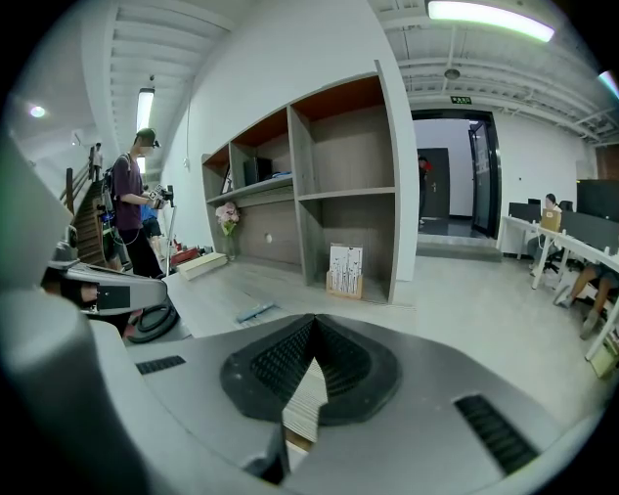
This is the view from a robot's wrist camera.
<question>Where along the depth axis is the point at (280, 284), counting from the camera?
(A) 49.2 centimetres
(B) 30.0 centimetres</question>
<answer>A</answer>
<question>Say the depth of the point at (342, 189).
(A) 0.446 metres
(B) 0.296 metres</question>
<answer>A</answer>
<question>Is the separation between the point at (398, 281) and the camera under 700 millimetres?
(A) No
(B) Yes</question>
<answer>B</answer>
